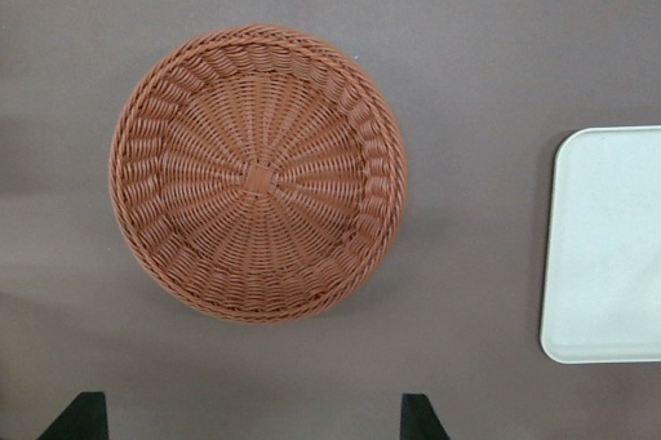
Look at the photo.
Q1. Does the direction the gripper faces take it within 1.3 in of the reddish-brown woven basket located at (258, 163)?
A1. No.

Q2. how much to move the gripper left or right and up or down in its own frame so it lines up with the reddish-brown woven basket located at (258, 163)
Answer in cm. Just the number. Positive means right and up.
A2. -2.4, 7.1

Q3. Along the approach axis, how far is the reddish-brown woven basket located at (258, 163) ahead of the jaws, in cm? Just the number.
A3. 38.2

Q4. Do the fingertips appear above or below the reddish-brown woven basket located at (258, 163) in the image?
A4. Below.

